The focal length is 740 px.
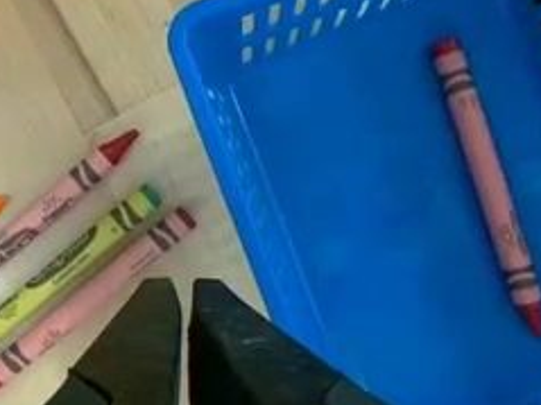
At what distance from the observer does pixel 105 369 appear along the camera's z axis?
0.243ft

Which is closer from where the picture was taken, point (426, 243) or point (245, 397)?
point (245, 397)

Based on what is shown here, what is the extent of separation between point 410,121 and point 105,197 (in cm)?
9.6

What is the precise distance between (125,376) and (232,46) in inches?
5.56

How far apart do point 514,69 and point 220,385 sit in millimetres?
180

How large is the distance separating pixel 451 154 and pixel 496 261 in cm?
3.5

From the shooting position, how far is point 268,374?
0.08 m

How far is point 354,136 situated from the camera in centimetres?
23.2

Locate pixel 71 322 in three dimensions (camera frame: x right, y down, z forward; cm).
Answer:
(-6.2, 3.8, 22.4)

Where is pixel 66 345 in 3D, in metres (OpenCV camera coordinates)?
(-0.065, 0.045, 0.227)

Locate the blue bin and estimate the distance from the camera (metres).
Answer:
(356, 247), 0.233 metres

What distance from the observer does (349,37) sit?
229 millimetres

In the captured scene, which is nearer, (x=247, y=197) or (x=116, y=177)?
(x=247, y=197)

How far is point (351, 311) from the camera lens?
0.23 metres

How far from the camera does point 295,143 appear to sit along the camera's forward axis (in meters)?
0.23

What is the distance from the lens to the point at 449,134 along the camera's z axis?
0.23m

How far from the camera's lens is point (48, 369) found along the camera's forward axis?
0.23 meters
